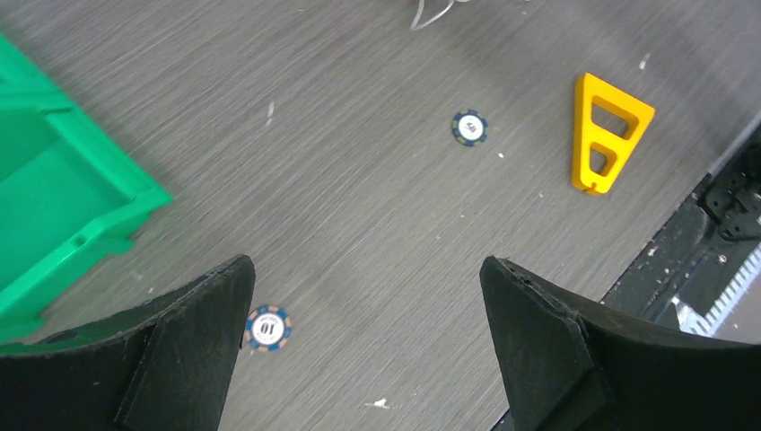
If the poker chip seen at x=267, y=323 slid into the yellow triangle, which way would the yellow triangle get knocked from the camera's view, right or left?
right

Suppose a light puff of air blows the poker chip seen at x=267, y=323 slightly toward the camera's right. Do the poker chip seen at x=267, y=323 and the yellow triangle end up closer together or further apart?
closer together

